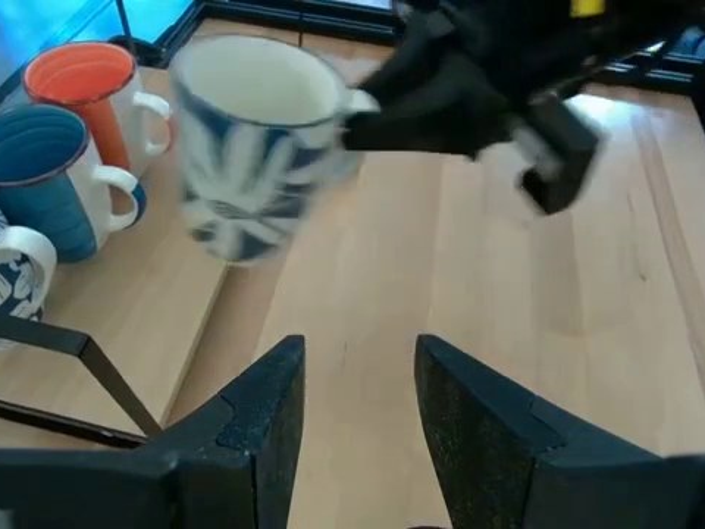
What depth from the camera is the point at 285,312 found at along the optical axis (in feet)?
1.393

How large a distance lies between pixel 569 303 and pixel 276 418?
451 mm

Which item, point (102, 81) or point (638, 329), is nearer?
point (102, 81)

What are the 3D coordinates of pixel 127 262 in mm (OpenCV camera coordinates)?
(-189, -2, 384)

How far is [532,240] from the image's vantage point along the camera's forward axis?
0.510 metres

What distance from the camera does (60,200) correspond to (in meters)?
0.314

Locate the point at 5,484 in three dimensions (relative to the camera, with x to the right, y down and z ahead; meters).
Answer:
(-0.026, 0.017, 0.033)

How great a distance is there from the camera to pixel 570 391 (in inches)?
16.13

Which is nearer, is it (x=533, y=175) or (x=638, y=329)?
(x=533, y=175)

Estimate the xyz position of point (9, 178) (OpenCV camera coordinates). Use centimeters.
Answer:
(-25.9, -6.5, 33.7)

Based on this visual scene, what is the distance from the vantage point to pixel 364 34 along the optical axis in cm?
70.3

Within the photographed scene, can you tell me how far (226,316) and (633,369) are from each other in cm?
35.8

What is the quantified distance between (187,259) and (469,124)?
250 mm

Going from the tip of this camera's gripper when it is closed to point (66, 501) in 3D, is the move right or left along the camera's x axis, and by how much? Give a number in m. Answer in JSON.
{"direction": "left", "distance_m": 0.023}

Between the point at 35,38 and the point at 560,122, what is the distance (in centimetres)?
261.2

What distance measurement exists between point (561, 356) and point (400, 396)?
152 mm

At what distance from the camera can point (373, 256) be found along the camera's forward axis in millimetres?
474

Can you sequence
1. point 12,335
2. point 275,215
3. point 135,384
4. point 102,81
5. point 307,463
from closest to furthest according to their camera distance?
1. point 12,335
2. point 275,215
3. point 135,384
4. point 307,463
5. point 102,81

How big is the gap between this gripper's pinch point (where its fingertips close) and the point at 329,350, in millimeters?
302

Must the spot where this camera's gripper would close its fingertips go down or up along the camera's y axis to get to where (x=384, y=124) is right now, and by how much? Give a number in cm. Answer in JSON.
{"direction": "up", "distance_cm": 9.5}

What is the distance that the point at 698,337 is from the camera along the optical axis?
0.458m

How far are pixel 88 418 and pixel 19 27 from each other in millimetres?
2604

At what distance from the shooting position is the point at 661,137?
642mm

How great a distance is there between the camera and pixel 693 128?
2.169 ft

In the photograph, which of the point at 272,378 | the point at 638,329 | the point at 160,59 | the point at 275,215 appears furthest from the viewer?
the point at 160,59

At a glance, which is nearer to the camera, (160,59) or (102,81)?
(102,81)

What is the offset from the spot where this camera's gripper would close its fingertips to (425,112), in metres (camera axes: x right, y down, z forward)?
(0.037, -0.101, 0.148)
